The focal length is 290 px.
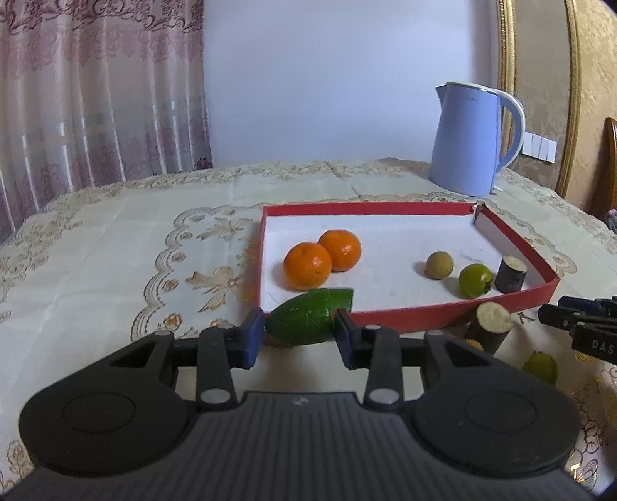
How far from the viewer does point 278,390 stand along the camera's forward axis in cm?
17.4

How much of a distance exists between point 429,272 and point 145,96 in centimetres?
109.7

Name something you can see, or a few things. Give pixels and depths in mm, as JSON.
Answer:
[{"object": "green persimmon", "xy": [474, 279], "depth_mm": 237}, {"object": "tan longan", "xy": [439, 265], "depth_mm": 267}, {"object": "dark sugarcane stub", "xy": [510, 274], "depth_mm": 239}, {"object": "red-walled cardboard tray", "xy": [408, 312], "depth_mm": 198}]

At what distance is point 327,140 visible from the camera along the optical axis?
1157 mm

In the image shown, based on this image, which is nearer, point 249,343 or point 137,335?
point 249,343

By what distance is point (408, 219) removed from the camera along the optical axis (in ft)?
1.218

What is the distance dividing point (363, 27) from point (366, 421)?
1.229 metres

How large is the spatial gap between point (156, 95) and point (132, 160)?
0.329 metres

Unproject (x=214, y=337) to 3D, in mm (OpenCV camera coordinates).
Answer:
(-29, 32, 91)

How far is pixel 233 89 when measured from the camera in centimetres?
111.5

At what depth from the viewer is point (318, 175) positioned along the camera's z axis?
570mm

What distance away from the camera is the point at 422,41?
0.834 metres

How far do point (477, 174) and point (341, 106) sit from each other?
738mm

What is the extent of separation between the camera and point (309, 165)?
62.8 centimetres

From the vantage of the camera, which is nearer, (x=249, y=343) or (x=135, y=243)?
(x=249, y=343)

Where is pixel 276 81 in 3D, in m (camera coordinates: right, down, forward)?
(-0.104, -0.685, 1.067)

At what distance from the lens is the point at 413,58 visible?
0.887m

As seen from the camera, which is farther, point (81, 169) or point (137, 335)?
point (81, 169)
